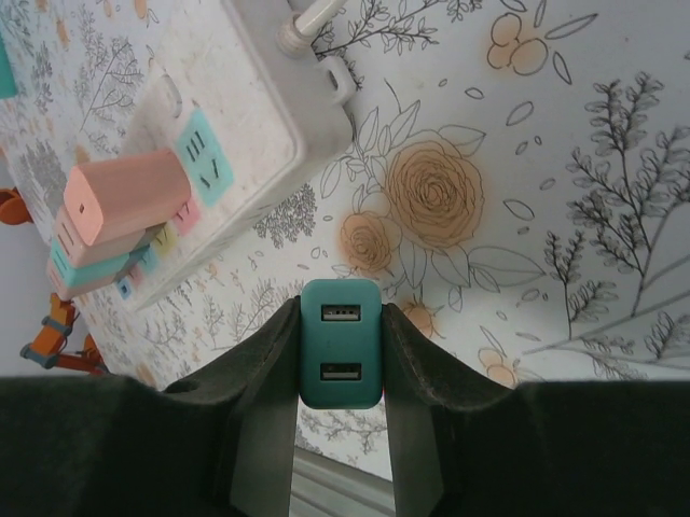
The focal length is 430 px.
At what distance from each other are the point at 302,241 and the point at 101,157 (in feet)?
0.803

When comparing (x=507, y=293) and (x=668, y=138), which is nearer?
(x=668, y=138)

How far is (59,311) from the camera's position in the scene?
28.60 inches

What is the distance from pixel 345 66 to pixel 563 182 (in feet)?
0.275

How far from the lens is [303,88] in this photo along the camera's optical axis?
0.470ft

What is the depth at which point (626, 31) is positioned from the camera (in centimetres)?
9.6

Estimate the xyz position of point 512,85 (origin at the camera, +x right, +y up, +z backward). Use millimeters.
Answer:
(46, 47, -116)

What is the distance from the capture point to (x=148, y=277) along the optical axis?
289 mm

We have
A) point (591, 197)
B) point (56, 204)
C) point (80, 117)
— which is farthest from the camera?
point (56, 204)

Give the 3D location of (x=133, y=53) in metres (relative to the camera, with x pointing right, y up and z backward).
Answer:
(-0.128, 0.122, -0.251)

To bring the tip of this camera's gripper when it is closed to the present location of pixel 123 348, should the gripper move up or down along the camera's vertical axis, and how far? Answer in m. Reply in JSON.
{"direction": "down", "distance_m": 0.104}

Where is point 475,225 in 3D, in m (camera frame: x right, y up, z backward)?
(0.043, 0.010, -0.140)

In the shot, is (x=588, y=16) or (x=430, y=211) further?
(x=430, y=211)

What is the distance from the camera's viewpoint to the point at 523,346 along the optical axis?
0.475 ft

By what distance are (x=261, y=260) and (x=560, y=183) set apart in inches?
6.48

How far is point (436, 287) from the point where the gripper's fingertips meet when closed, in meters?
0.038

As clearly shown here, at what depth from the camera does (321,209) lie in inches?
7.45

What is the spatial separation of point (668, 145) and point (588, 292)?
4.5 centimetres

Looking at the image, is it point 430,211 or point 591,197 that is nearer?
point 591,197

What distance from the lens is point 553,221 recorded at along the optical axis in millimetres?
123

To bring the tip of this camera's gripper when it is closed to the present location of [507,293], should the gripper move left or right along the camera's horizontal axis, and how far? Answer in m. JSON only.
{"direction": "right", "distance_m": 0.055}

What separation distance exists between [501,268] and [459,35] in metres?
0.073

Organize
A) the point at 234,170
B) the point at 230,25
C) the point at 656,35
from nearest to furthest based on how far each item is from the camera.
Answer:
the point at 656,35, the point at 230,25, the point at 234,170

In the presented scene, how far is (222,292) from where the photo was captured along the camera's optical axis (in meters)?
0.290

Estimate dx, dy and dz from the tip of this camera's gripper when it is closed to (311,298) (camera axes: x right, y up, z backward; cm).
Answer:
(-1.0, 0.6, 1.5)

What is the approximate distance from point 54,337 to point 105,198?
0.692 m

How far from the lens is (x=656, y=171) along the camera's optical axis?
10.2 cm
